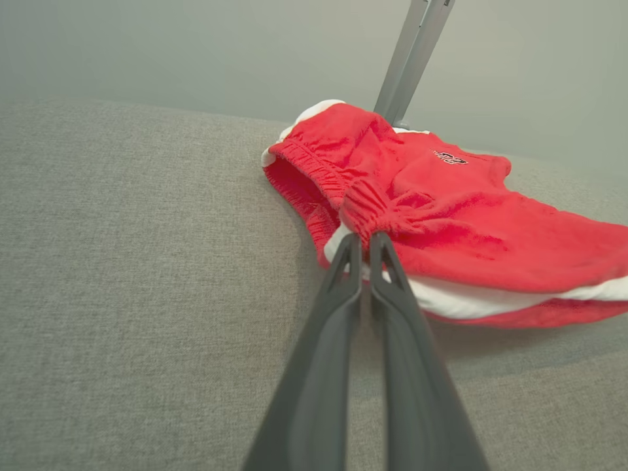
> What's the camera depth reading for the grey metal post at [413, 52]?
56.3 cm
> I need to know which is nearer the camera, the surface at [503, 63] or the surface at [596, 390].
the surface at [596, 390]
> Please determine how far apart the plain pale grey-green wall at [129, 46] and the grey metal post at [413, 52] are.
47.9 cm
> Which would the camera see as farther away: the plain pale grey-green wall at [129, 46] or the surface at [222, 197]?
the plain pale grey-green wall at [129, 46]
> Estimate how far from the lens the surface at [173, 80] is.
56.0 cm
